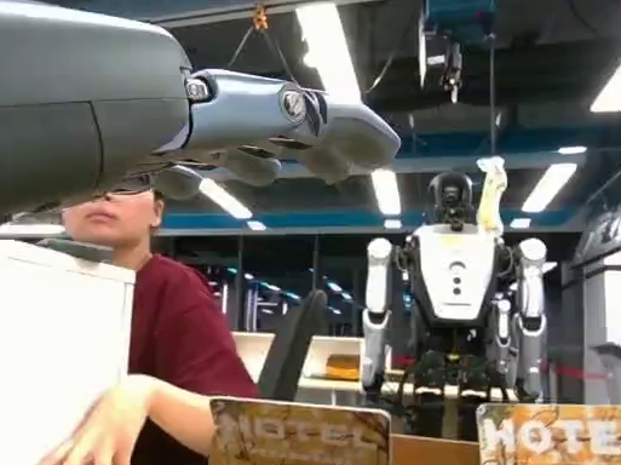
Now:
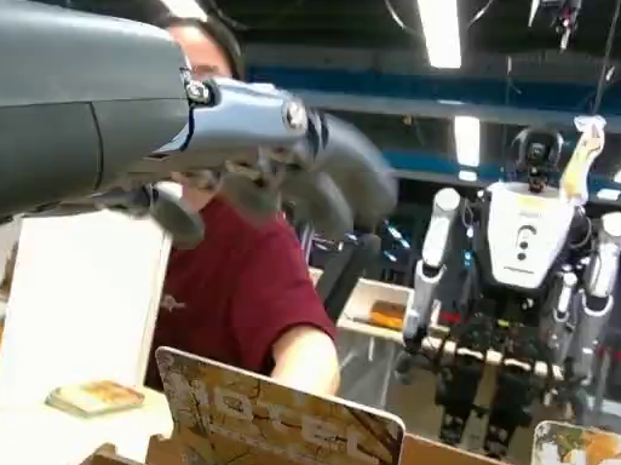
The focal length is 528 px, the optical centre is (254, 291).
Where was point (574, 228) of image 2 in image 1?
[497, 258]
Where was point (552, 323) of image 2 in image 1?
[497, 350]
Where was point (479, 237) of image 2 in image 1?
[416, 279]
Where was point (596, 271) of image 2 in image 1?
[525, 295]
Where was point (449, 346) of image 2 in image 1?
[408, 388]
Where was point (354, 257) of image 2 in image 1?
[306, 315]
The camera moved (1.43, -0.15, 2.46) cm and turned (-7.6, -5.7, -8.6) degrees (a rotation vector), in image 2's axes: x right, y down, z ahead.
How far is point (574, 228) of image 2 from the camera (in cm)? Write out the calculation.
Same point in image 1: (497, 258)
Lens distortion: small
With the camera's turn undone = (497, 258) rotated by (7.6, 5.7, 8.6) degrees = (575, 227)
Disparity in x = 575 − 574 = 1 px, too small to triangulate
Depth by eye ≈ 182.6 cm
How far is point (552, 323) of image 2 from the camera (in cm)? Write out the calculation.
Same point in image 1: (497, 350)
Lens distortion: small
With the camera's turn undone = (497, 350) rotated by (7.6, 5.7, 8.6) degrees = (554, 322)
Disparity in x = 554 − 552 = 2 px, too small to triangulate
Depth by eye ≈ 202.7 cm
